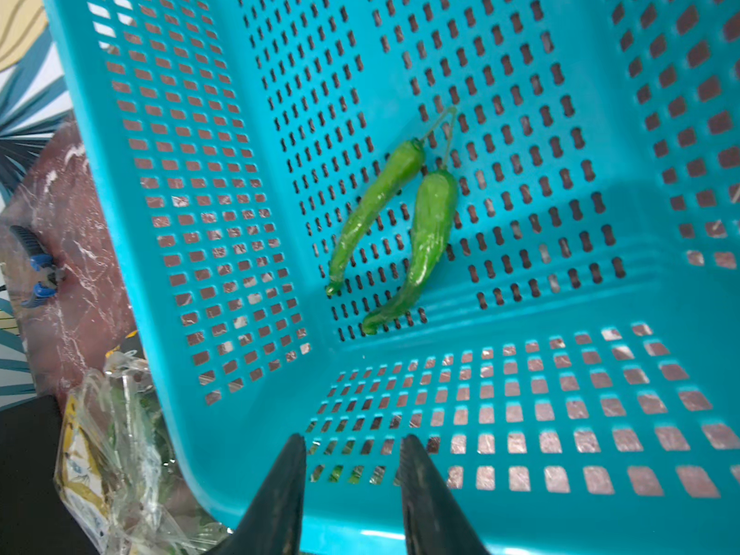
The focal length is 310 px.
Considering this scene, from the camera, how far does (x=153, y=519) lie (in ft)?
0.900

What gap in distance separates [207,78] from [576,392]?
10.41 inches

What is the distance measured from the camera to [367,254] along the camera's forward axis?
0.684ft

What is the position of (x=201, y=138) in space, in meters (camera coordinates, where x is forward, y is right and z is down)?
(0.191, -0.108, -0.083)

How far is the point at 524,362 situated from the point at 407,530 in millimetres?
93

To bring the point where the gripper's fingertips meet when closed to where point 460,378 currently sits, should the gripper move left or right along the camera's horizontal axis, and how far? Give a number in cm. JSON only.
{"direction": "right", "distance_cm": 5.0}

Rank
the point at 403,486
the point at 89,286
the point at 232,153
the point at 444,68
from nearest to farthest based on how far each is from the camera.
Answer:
the point at 403,486
the point at 444,68
the point at 232,153
the point at 89,286

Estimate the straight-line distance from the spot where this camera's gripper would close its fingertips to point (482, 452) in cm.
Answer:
5.4

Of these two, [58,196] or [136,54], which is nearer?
[136,54]

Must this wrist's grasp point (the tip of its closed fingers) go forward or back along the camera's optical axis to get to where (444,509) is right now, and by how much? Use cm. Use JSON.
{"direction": "back", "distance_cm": 2.8}

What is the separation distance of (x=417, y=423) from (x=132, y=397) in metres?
0.309

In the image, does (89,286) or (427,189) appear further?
(89,286)

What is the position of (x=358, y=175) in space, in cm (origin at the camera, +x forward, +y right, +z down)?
(20.4, -0.9, -6.2)

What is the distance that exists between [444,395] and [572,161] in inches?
4.87

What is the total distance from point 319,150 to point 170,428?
0.179 meters

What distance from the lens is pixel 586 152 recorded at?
157mm

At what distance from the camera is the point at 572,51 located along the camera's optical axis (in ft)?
0.497

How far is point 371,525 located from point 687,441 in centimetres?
10.1

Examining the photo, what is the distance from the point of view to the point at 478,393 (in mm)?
145

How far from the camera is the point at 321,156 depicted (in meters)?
0.212

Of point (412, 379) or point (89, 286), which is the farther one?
point (89, 286)

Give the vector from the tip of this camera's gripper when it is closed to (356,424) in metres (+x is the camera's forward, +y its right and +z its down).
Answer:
(0.065, -0.002, 0.021)

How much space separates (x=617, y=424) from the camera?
111mm

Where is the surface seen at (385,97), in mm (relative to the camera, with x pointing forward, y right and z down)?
(189, 9, -102)

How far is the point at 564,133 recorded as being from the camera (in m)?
0.158

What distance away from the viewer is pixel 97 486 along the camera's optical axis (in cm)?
29.0

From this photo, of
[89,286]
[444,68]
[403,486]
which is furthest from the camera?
[89,286]
